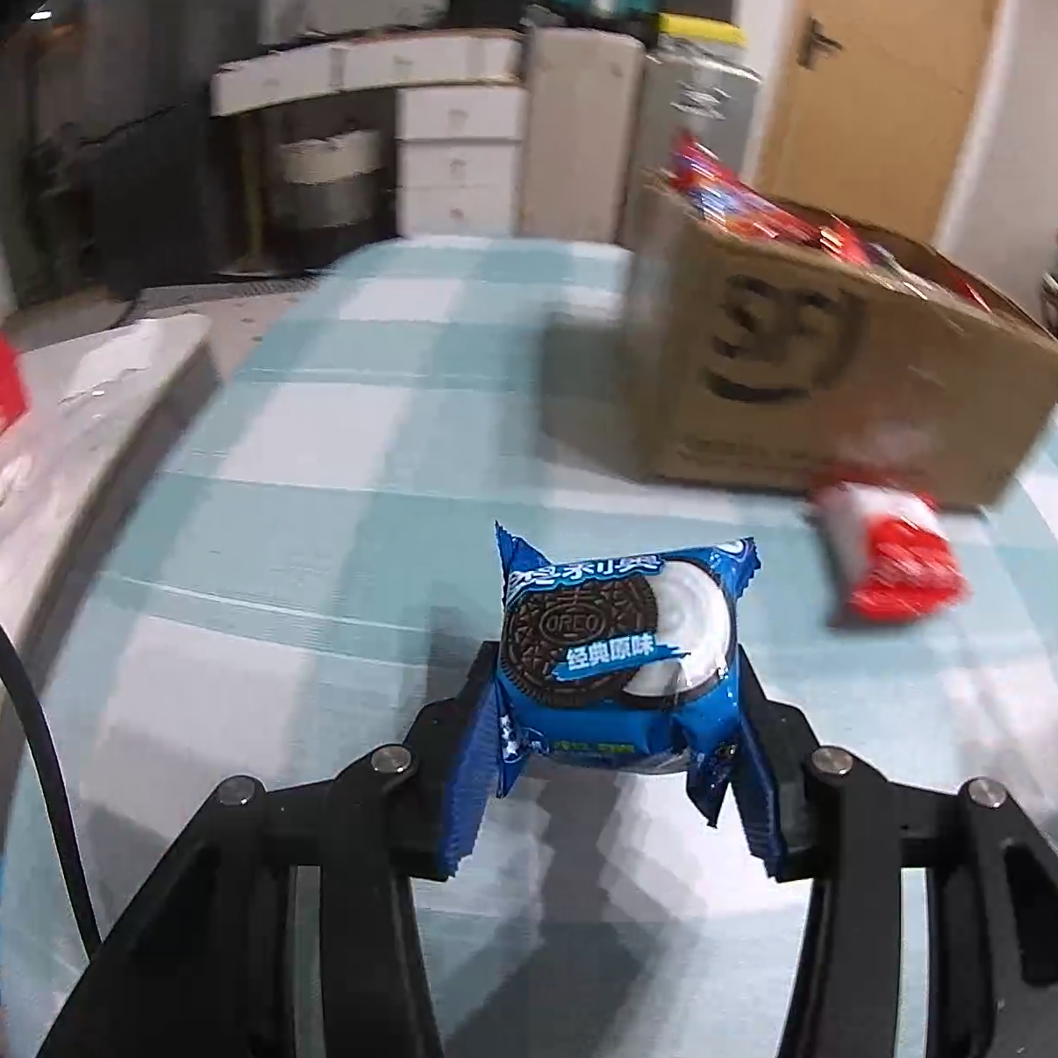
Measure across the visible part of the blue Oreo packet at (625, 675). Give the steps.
Actual size ~ 4.6 cm
Edge pixels: (496, 669), (738, 682)
Size in pixels = sqrt((738 - 496)**2 + (682 - 669)**2) = 242 px
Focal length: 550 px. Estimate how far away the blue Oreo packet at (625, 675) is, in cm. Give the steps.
Distance from the camera = focal length * actual size / size in pixels = 550 * 4.6 / 242 = 10.5 cm
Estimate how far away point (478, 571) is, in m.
0.19
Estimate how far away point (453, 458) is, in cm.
22.5
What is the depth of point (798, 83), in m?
1.58
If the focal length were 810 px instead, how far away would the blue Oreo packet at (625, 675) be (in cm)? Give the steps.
Distance from the camera = focal length * actual size / size in pixels = 810 * 4.6 / 242 = 15.4 cm
